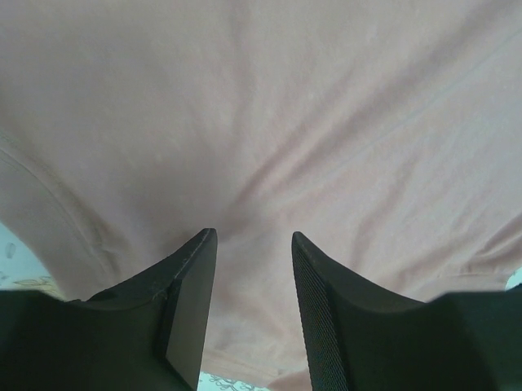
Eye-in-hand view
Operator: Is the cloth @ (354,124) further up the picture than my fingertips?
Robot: yes
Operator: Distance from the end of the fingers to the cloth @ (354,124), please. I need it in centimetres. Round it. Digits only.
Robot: 8
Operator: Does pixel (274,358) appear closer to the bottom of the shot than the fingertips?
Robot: yes
